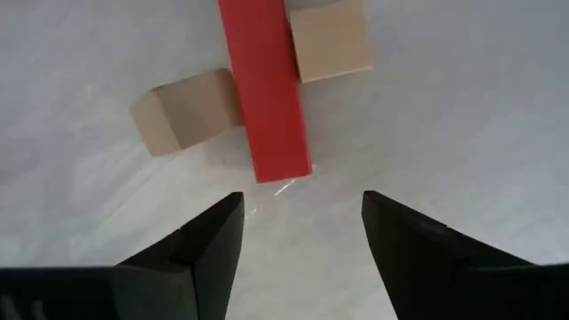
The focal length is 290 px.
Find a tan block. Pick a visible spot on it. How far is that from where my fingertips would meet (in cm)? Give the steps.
Where the fingertips would meet: at (310, 205), depth ≈ 10.9 cm
Tan block: at (329, 27), depth ≈ 12.4 cm
Ahead = object depth − fingertip depth = 12.4 − 10.9 = 1.5 cm
Right of the fingertips ≈ 1.0 cm
Down from the fingertips ≈ -7.4 cm
Straight-line distance = √(ahead² + right² + down²) = √(1.5² + 1.0² + (-7.4)²) = 7.6 cm
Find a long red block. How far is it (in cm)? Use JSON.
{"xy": [255, 23], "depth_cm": 13.0}
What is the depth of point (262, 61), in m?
0.135
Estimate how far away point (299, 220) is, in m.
0.180
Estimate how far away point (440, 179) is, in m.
0.170
